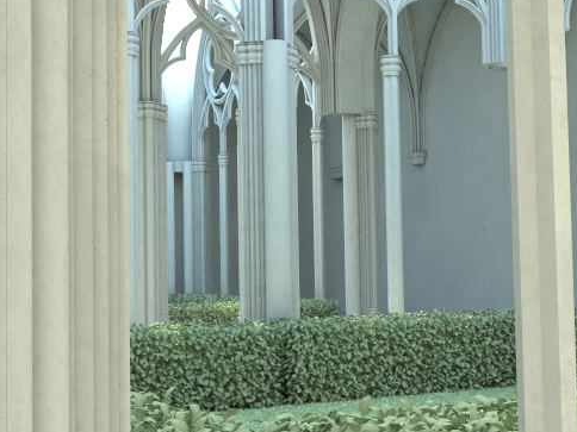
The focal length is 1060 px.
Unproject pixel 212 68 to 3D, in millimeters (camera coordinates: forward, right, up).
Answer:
(25099, -1791, 3508)

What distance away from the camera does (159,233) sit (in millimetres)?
16237

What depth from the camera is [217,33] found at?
17.0 m

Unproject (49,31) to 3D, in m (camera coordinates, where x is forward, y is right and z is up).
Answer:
(2.37, -0.53, 0.41)

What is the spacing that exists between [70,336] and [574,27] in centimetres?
1820

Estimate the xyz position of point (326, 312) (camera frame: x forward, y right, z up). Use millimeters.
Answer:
(18055, 644, -1647)

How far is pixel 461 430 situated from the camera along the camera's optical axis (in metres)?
3.90

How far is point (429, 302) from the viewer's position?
23600 mm

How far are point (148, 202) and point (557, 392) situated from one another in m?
13.3

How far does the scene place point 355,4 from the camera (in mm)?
17534

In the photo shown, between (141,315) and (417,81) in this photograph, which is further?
(417,81)

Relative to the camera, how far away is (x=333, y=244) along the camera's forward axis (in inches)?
1094

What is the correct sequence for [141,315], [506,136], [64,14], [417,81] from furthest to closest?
1. [417,81]
2. [506,136]
3. [141,315]
4. [64,14]

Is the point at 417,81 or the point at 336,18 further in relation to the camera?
the point at 417,81

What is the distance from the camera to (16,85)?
7.36ft

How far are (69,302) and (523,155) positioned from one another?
57.9 inches

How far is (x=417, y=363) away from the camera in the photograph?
11.6m

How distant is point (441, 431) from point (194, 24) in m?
13.8

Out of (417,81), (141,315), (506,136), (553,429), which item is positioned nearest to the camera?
(553,429)

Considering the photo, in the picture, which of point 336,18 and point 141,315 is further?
point 336,18

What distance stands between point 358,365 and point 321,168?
858 cm

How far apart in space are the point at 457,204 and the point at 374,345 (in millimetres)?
11655

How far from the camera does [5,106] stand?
223 cm
